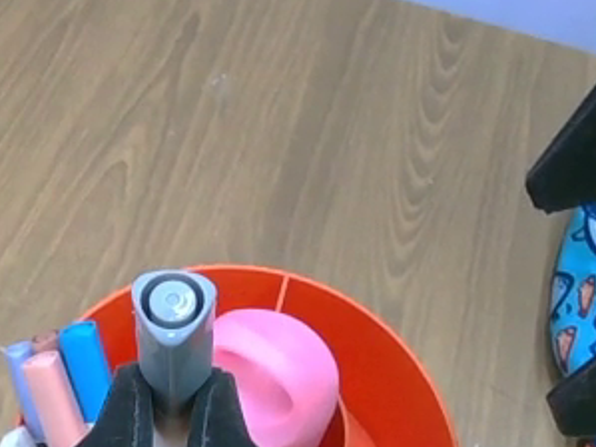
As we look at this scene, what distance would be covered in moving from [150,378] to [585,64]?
486 millimetres

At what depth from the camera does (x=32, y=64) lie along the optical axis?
47.3cm

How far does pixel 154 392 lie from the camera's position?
0.126 metres

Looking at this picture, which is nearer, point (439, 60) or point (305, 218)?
point (305, 218)

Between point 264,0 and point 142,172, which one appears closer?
point 142,172

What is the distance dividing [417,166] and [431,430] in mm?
217

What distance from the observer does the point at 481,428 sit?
373 mm

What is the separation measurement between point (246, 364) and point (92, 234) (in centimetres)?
22.9

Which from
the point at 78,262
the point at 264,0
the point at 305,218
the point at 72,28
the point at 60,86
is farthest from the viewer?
the point at 264,0

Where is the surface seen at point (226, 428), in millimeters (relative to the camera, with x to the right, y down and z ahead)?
(-10, 29, 110)

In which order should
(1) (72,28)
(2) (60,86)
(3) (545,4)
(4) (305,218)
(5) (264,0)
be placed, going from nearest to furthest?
(4) (305,218) → (2) (60,86) → (1) (72,28) → (5) (264,0) → (3) (545,4)

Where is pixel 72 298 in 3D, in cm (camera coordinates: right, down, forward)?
(-11.3, 3.7, 38.0)

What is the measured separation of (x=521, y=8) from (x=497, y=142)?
0.150 meters

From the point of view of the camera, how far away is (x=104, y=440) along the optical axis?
10.2 cm

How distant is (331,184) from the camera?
1.475ft

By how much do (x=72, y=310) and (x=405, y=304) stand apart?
17.0 cm

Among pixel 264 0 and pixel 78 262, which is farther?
pixel 264 0

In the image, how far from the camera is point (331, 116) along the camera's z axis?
481mm

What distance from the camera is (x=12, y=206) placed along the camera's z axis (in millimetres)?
408

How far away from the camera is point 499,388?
38.8 centimetres

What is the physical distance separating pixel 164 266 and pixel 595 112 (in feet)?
0.824

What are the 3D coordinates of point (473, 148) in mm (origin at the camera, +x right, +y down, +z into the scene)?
(103, -43, 483)

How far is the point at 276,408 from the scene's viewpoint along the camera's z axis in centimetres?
19.6
